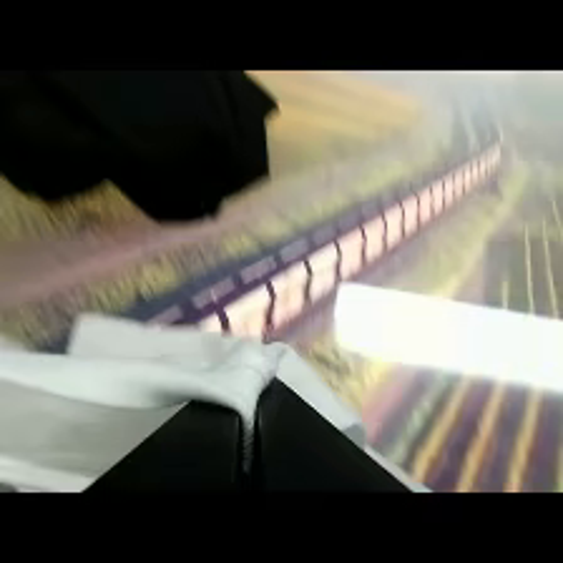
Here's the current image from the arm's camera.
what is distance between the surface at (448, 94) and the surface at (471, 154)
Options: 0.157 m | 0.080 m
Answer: 0.080 m
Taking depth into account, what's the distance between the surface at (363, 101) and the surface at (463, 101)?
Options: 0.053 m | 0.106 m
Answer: 0.106 m
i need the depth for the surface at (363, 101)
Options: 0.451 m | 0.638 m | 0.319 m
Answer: 0.638 m
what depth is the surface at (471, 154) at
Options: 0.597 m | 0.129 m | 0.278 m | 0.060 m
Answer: 0.597 m
